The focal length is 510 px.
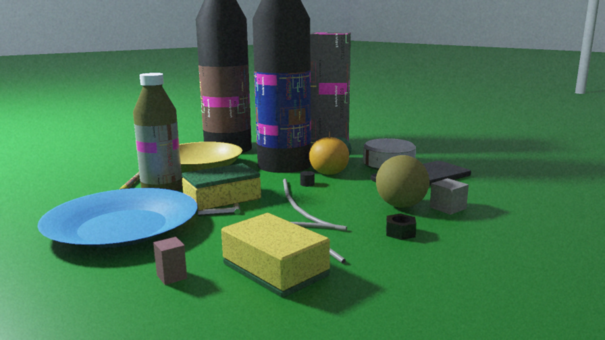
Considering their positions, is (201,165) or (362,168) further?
(362,168)

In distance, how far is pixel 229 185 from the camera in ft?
2.14

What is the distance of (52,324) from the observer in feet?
1.34

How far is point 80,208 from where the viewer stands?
2.028 feet

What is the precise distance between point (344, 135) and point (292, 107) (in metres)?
0.15

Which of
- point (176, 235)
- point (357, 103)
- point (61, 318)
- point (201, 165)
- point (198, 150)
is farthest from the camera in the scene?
point (357, 103)

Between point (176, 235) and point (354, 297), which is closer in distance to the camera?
point (354, 297)

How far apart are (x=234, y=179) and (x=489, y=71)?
1833mm

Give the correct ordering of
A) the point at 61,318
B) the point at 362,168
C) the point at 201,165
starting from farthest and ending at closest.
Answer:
the point at 362,168, the point at 201,165, the point at 61,318

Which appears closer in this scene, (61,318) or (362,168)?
(61,318)

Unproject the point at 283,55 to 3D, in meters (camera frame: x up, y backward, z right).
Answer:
(0.168, -0.745, -0.027)

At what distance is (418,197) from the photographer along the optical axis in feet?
2.04

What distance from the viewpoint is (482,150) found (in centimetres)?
91.7

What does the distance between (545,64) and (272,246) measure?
2453 mm

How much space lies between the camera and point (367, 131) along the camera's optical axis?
108.2 centimetres

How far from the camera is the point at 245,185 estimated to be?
665 millimetres

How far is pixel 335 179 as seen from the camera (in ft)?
2.51

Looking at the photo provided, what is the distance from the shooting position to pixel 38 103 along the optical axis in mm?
1477

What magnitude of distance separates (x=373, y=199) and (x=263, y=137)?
0.21 meters

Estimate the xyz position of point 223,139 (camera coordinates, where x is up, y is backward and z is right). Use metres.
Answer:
(0.053, -0.897, -0.140)

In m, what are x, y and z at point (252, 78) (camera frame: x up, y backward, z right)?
(0.366, -2.030, -0.201)

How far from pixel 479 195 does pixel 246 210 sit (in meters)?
0.32

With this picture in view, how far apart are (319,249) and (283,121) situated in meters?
0.35
